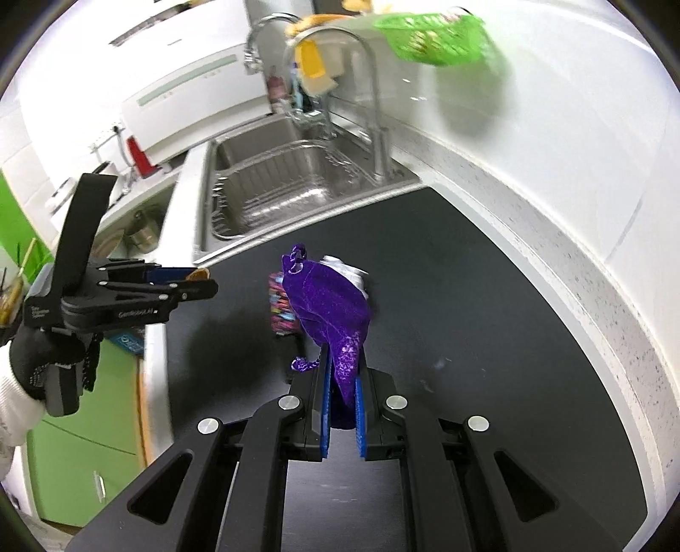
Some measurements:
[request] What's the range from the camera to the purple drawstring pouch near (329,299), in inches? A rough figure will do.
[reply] Roughly 4 in.
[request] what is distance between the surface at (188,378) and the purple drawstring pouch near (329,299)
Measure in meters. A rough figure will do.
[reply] Roughly 0.24 m.
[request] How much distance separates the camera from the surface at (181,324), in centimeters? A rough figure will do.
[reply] Roughly 29 cm.
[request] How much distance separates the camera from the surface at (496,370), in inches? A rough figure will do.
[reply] Roughly 8 in.
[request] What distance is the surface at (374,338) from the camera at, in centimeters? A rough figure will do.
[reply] Roughly 25 cm.
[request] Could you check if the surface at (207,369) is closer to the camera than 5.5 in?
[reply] Nope.
